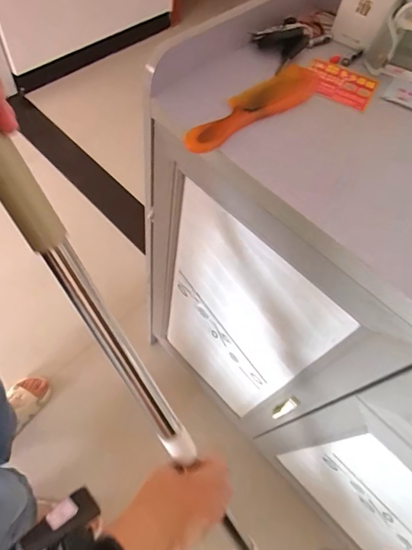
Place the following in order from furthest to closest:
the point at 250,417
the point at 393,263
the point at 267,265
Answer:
the point at 250,417, the point at 267,265, the point at 393,263

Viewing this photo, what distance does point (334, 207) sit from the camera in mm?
384

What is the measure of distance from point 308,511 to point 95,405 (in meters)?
0.652

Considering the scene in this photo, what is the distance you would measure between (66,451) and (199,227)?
2.821 feet

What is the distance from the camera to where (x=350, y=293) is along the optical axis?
0.403 m

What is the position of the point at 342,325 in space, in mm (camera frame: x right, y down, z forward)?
(151, 54, 452)

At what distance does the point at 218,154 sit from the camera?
0.406 meters

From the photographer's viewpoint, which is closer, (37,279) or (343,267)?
(343,267)

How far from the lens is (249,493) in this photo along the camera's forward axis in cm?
118.3

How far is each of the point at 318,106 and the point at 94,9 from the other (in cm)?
147.9

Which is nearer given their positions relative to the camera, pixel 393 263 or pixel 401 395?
pixel 393 263

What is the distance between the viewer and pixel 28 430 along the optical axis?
1.101 m

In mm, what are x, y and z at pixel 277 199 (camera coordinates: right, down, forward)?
(70, -78, 390)

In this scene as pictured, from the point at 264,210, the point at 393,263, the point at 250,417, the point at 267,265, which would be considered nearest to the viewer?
the point at 393,263

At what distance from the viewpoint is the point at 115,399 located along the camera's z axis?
45.74 inches

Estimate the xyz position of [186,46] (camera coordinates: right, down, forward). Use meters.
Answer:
(-0.023, -0.257, 0.415)

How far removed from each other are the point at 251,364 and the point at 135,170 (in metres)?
1.358

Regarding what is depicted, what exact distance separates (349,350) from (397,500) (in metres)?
0.320

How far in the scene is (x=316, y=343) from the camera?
0.515 m

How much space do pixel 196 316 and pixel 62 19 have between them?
149.3cm

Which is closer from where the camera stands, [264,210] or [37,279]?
[264,210]

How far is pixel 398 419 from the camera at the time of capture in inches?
18.99

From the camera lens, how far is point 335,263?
39.1 cm
